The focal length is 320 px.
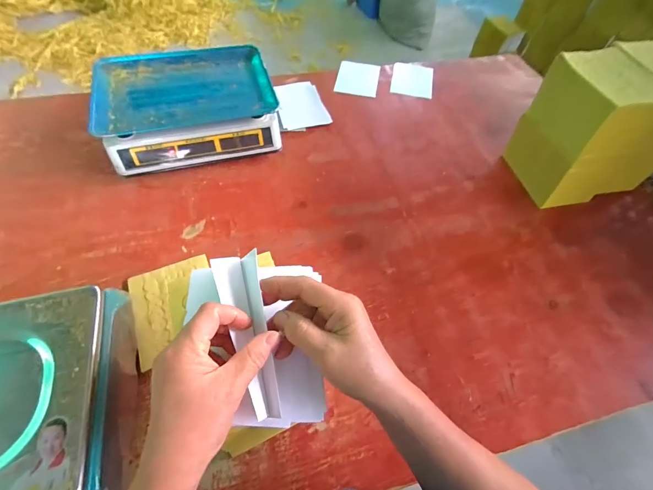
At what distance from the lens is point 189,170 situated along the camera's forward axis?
64.4 cm

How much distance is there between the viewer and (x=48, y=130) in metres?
0.68

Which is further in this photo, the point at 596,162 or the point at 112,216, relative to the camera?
the point at 596,162

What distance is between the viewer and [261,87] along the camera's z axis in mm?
635

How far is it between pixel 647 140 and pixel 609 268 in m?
0.24

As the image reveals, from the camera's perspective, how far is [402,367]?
0.47 meters

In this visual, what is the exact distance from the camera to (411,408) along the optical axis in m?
0.27

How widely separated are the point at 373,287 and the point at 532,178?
0.41 m

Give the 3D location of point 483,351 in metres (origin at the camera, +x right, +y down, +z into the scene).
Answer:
(0.241, 0.164, 0.489)

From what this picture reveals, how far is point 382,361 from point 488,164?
59.7 cm

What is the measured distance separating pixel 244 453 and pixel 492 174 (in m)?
0.68

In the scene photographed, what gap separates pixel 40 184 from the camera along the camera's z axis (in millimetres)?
607

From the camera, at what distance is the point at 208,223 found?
585mm

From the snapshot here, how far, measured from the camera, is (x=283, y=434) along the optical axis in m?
0.42

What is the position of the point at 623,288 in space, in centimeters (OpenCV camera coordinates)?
(51.5, 7.5, 55.2)

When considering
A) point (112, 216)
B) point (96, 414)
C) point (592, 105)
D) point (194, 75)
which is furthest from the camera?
point (194, 75)

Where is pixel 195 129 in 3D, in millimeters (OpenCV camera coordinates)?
(-242, -213, 587)

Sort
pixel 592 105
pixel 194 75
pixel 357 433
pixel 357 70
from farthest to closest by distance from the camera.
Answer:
pixel 357 70, pixel 194 75, pixel 592 105, pixel 357 433

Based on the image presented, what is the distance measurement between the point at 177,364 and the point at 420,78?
2.955 feet

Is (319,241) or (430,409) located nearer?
(430,409)

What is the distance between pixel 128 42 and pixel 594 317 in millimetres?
2941

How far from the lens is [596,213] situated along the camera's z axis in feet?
2.19

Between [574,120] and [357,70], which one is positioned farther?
[357,70]
